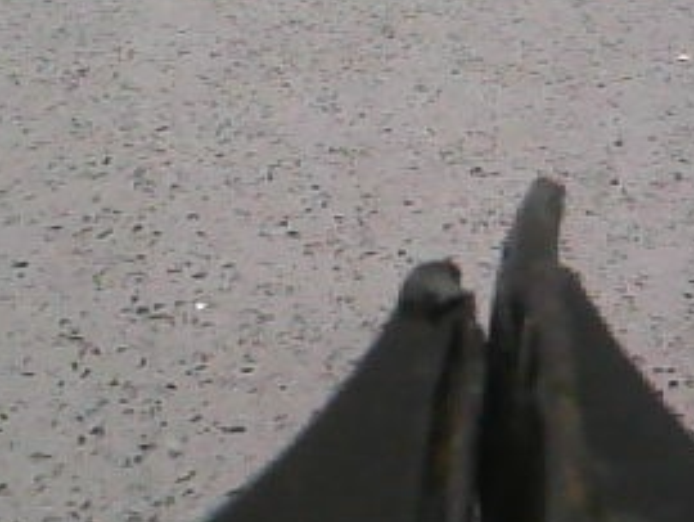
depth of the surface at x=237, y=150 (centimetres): 31
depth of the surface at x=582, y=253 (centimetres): 28
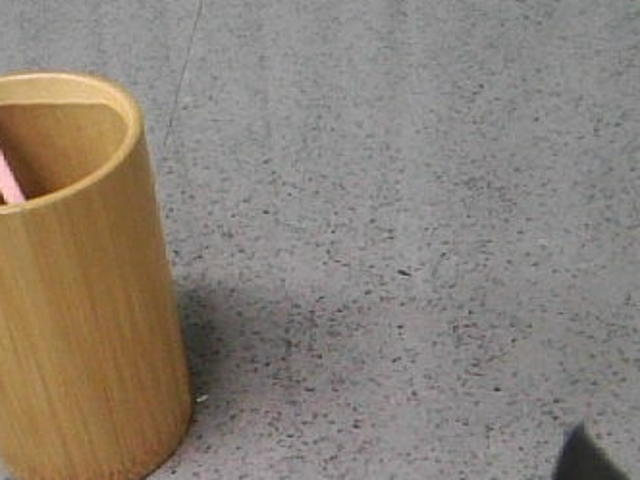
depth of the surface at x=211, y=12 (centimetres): 63
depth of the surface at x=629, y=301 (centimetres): 40
